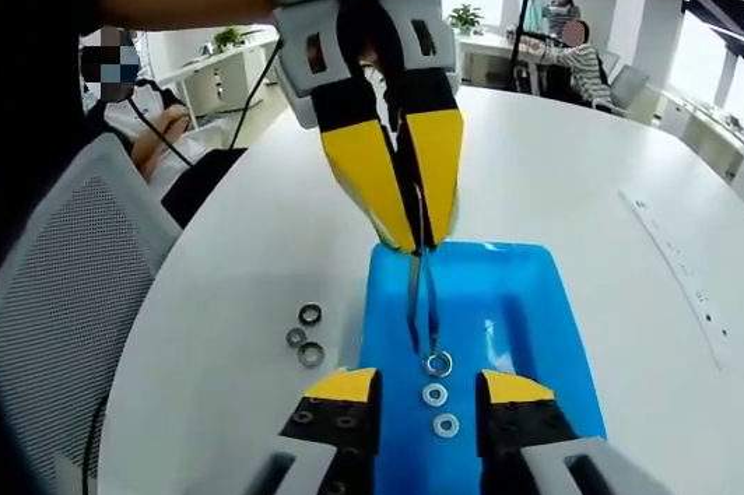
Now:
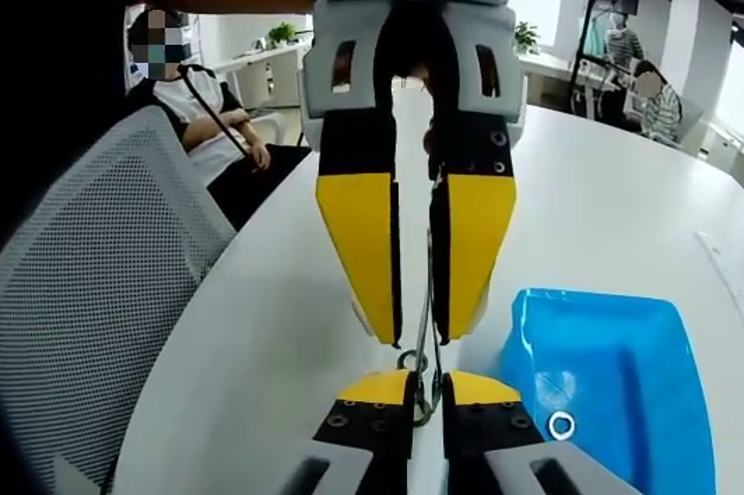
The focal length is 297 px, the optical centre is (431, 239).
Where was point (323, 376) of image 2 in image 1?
[247, 332]
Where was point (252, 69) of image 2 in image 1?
[200, 76]
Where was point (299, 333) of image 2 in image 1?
[231, 302]
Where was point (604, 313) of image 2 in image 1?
[470, 262]
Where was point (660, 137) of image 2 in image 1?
[607, 106]
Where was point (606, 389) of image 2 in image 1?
[489, 333]
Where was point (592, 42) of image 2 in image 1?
[531, 18]
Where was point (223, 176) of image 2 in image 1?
[174, 188]
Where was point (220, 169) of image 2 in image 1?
[172, 181]
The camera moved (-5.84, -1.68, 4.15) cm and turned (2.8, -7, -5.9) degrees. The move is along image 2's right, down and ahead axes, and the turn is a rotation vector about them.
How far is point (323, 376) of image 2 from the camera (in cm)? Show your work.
Same point in image 1: (247, 332)
Lens distortion: too large to triangulate
Estimated depth ≈ 15.9 cm
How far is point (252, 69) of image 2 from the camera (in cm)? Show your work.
Same point in image 1: (200, 76)
Lens distortion: too large to triangulate
Estimated depth ≈ 270.6 cm
